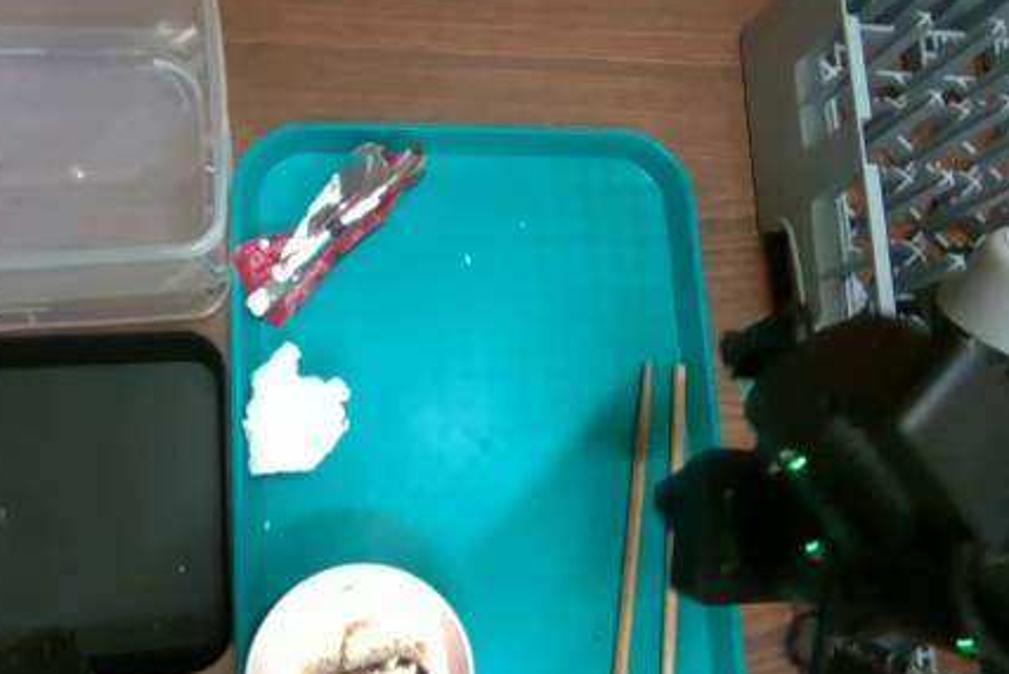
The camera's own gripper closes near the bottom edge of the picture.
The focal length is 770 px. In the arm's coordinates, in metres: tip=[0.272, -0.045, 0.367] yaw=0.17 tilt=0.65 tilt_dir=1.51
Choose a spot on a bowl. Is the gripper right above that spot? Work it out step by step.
Bowl: pixel (357, 594)
Spot straight below the gripper: (347, 564)
Offset right in the image ≈ 0.006 m
Offset up in the image ≈ -0.016 m
Image right, in the arm's axes = (cos(yaw), sin(yaw)) = (cos(0.17), sin(0.17)) = (0.986, 0.169)
Image up, in the arm's axes = (-sin(yaw), cos(yaw)) = (-0.169, 0.986)
Move = offset right × image right + offset up × image up = 0.006 × (0.986, 0.169) + (-0.016) × (-0.169, 0.986) = (0.009, -0.015) m
Goal = tip + move = (0.272, -0.045) + (0.009, -0.015) = (0.281, -0.060) m
Length of the move = √(0.009² + (-0.015)²) = 0.017 m
Lined up (within 0.02 m)? 0.017 < 0.02, so yes
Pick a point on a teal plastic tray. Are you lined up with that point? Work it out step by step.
Teal plastic tray: pixel (490, 320)
Spot straight below the gripper: (347, 564)
Offset right in the image ≈ 0.087 m
Offset up in the image ≈ 0.152 m
Image right, in the arm's axes = (cos(yaw), sin(yaw)) = (cos(0.17), sin(0.17)) = (0.986, 0.169)
Image up, in the arm's axes = (-sin(yaw), cos(yaw)) = (-0.169, 0.986)
Move = offset right × image right + offset up × image up = 0.087 × (0.986, 0.169) + 0.152 × (-0.169, 0.986) = (0.060, 0.165) m
Goal = tip + move = (0.272, -0.045) + (0.060, 0.165) = (0.332, 0.120) m
Length of the move = √(0.060² + 0.165²) = 0.176 m
Lined up (within 0.02 m)? 0.176 ≥ 0.02, so no
